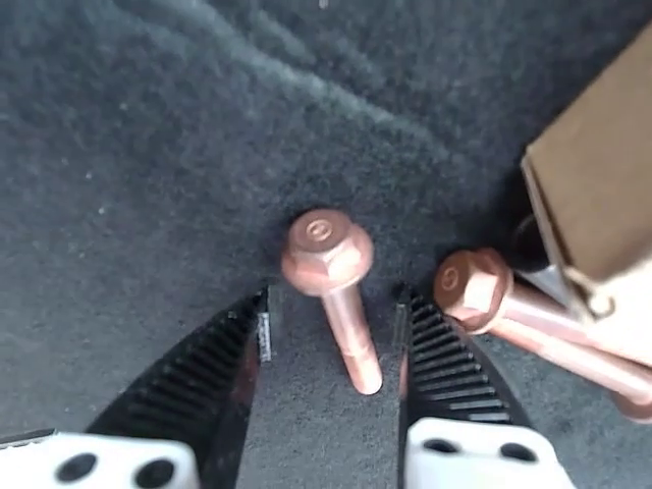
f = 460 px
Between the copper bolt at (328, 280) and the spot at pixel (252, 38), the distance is 2.2 inches.
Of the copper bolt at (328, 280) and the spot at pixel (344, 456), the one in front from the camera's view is the copper bolt at (328, 280).
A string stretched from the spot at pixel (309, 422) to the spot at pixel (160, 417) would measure 4.0 inches.
